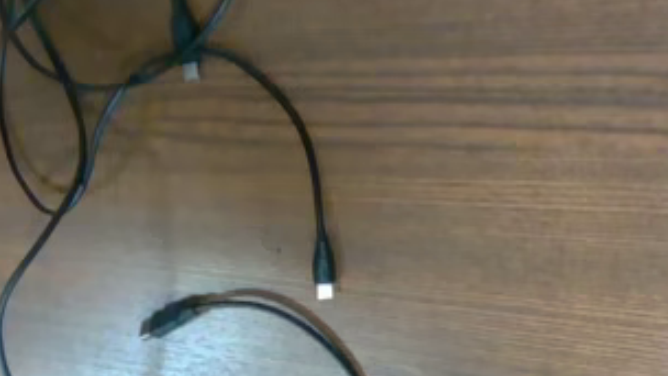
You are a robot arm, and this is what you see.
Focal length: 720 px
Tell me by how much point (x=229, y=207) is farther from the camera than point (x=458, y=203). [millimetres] 69
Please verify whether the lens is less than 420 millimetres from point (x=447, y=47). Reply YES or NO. YES.
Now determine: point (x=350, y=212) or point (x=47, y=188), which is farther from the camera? point (x=47, y=188)
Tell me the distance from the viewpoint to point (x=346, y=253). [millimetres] 337
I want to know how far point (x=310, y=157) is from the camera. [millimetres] 337
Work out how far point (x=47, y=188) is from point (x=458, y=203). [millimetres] 270
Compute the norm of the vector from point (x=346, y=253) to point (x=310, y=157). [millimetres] 48
